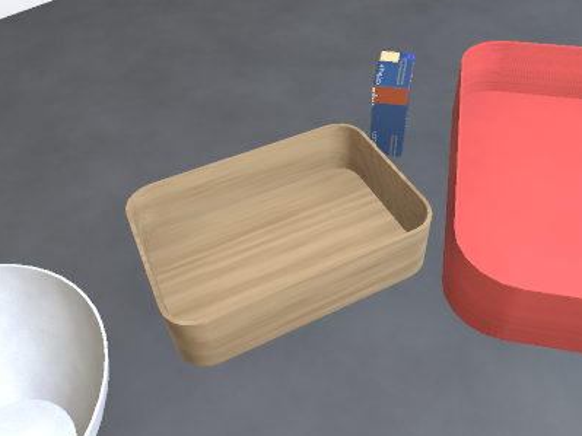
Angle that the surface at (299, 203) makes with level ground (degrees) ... 0
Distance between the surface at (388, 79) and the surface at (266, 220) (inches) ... 4.9
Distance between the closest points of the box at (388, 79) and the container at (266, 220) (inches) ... 0.9
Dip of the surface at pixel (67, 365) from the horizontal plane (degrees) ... 60
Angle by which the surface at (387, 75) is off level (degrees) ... 0
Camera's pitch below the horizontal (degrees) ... 47
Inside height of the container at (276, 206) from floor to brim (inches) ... 1.5
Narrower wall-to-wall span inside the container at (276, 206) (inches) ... 4.1
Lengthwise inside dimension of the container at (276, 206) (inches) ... 5.9
